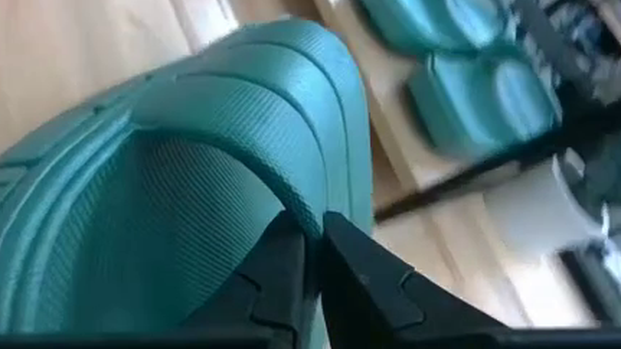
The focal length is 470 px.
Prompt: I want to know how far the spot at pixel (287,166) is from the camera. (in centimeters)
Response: ~9.3 centimeters

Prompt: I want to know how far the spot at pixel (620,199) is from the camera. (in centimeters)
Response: ~45.3 centimeters

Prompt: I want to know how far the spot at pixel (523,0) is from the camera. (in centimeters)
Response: ~288.5 centimeters

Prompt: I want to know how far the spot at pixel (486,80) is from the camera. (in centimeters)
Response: ~45.5 centimeters

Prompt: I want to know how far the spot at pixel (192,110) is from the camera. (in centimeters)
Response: ~9.4 centimeters

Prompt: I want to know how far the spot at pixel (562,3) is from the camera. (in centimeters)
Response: ~303.6 centimeters

